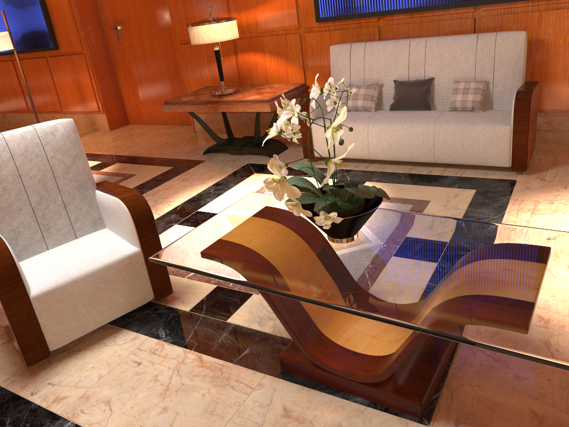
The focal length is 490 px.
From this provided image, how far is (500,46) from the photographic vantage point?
3663mm

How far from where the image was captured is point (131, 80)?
664 centimetres

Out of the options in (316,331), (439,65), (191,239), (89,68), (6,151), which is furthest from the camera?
(89,68)

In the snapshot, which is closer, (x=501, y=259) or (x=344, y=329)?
(x=501, y=259)

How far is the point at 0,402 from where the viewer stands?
2045mm

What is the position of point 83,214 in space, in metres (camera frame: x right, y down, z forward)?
(-1.06, 0.11, 2.59)

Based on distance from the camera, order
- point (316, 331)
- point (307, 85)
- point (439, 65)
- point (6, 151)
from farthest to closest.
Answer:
point (307, 85)
point (439, 65)
point (6, 151)
point (316, 331)

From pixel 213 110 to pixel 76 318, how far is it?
263cm

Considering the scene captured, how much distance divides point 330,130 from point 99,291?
139cm

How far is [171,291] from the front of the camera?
2574 millimetres

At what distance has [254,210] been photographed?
2306 millimetres

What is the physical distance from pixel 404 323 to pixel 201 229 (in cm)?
108

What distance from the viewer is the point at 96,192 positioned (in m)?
2.64

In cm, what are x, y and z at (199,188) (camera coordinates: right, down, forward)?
(-72, -5, 415)

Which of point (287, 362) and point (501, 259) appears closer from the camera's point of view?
point (501, 259)

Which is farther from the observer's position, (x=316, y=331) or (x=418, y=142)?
(x=418, y=142)

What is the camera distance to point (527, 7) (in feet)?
12.3

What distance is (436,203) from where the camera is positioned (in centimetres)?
326

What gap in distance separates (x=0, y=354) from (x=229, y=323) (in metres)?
1.10

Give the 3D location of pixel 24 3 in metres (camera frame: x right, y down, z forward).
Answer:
(-3.42, -2.50, 6.48)

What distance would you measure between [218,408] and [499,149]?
2.67 meters

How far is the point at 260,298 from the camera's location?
251 cm

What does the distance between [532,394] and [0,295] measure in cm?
208
